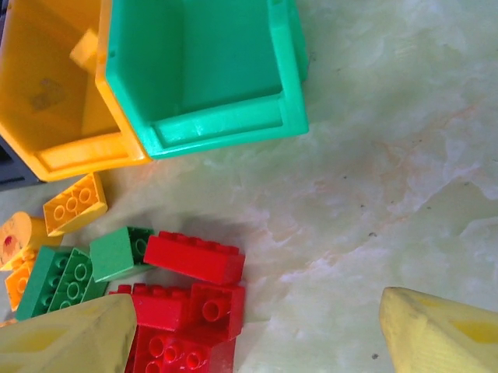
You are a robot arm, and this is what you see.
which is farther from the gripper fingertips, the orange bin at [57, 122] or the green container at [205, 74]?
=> the orange bin
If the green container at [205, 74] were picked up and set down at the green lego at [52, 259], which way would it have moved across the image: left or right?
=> left
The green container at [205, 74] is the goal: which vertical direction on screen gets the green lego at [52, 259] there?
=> up
